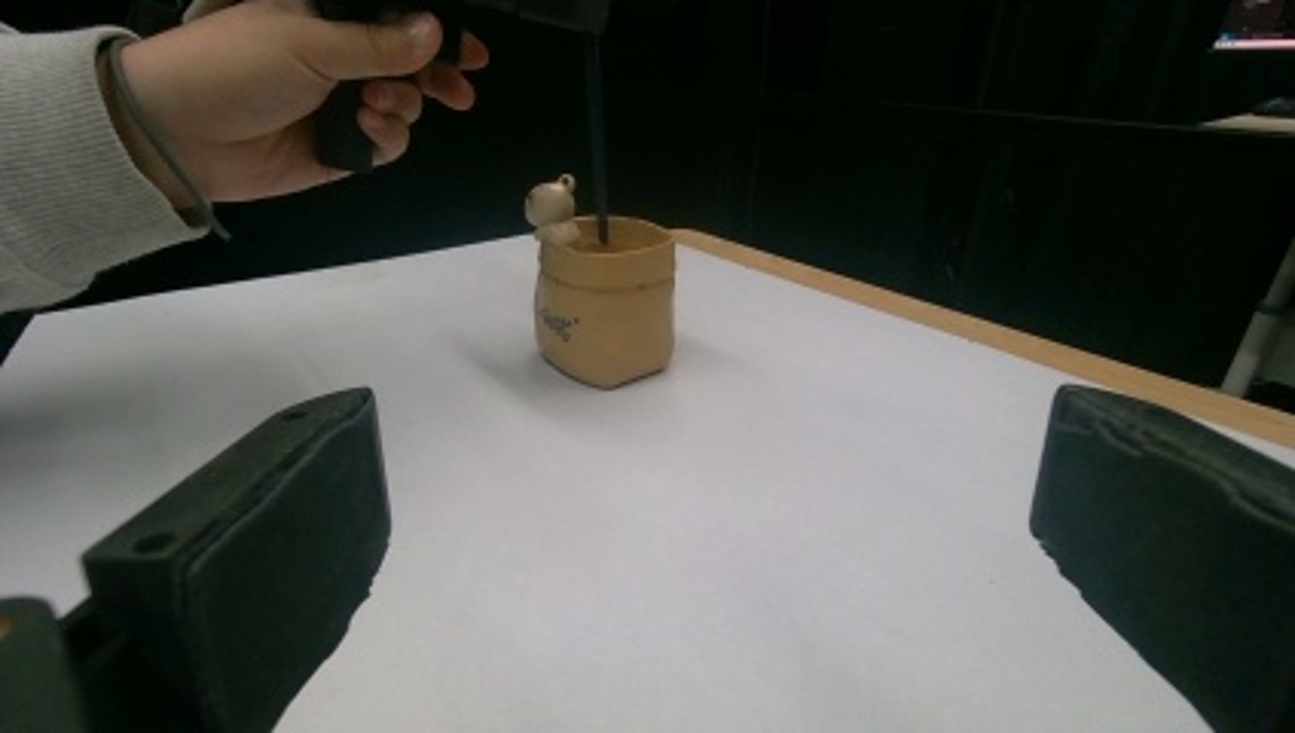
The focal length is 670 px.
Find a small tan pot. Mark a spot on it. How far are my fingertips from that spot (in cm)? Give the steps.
Where the fingertips would meet: at (698, 404), depth ≈ 11.2 cm
Small tan pot: at (606, 285), depth ≈ 34.0 cm
Ahead = object depth − fingertip depth = 34.0 − 11.2 = 22.8 cm
Right of the fingertips ≈ -2.9 cm
Down from the fingertips ≈ -4.8 cm
Distance = √(ahead² + right² + down²) = √(22.8² + (-2.9)² + (-4.8)²) = 23.5 cm
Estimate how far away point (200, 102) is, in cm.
27.3
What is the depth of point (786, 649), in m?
0.209
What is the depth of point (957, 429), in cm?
33.5
